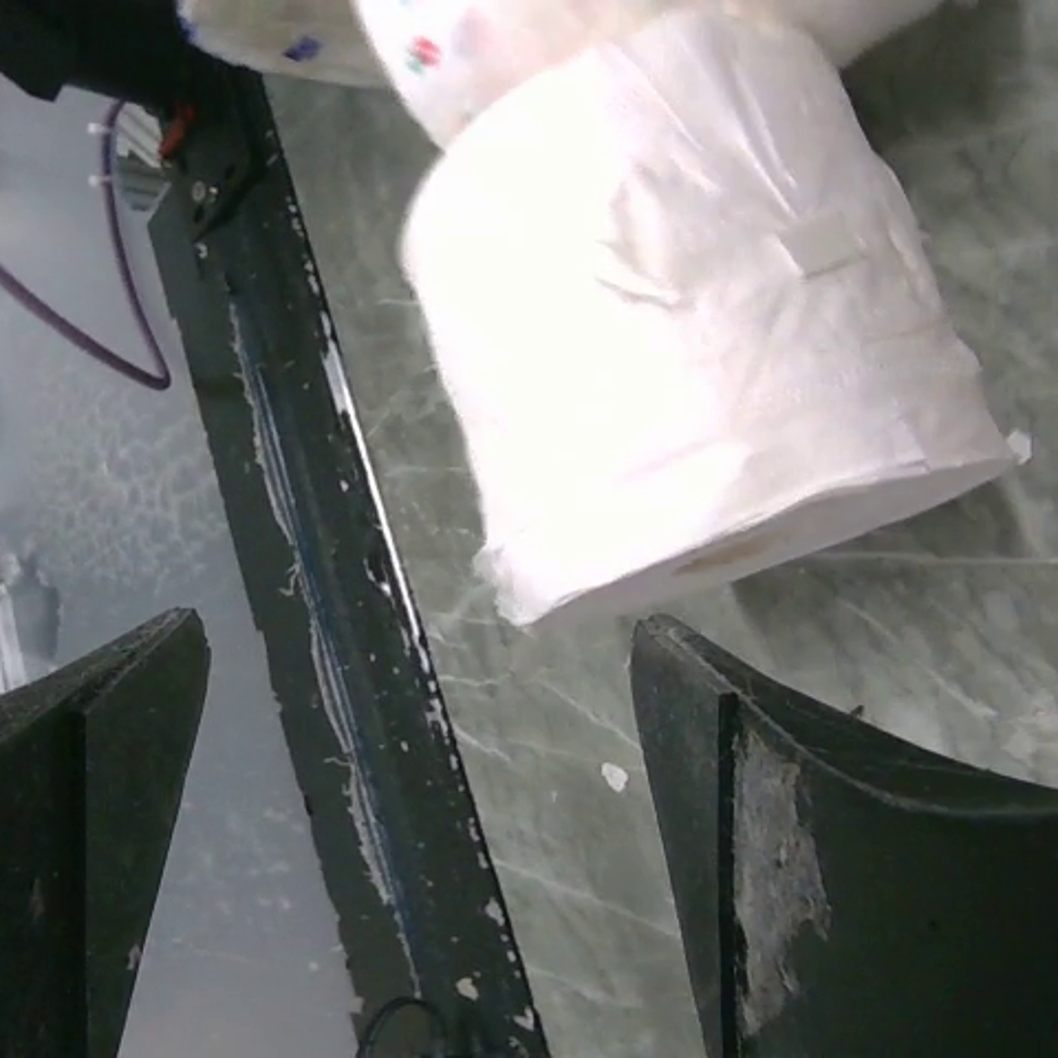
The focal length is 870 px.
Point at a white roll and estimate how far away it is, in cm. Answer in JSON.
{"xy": [708, 373], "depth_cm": 15.2}
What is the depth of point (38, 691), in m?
0.103
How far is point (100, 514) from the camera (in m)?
0.585
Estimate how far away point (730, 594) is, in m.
0.262
